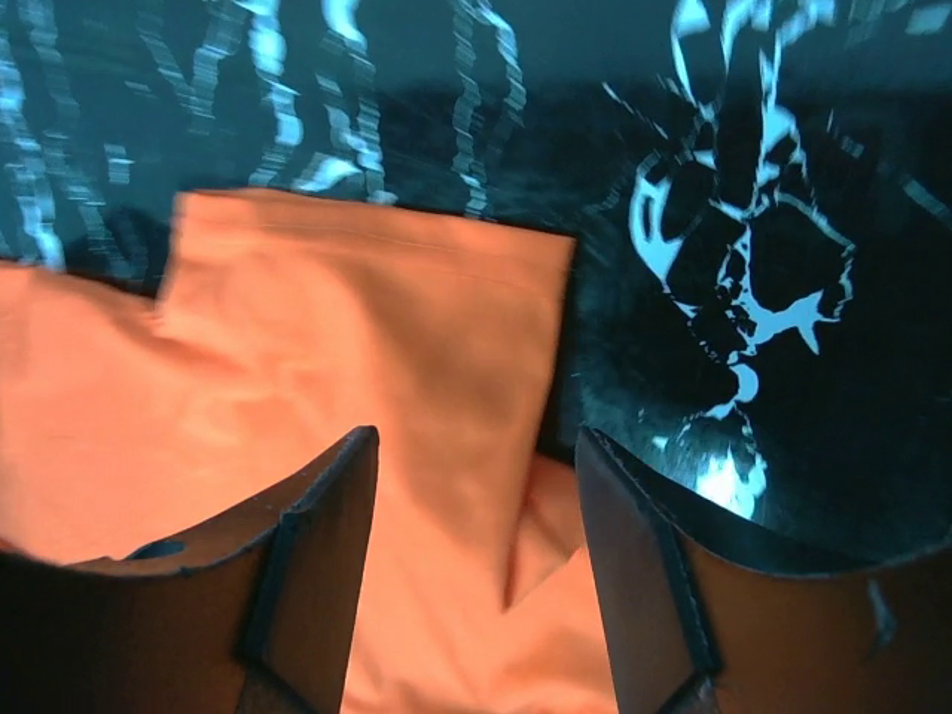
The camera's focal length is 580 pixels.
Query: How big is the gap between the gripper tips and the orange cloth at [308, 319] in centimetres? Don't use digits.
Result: eight centimetres
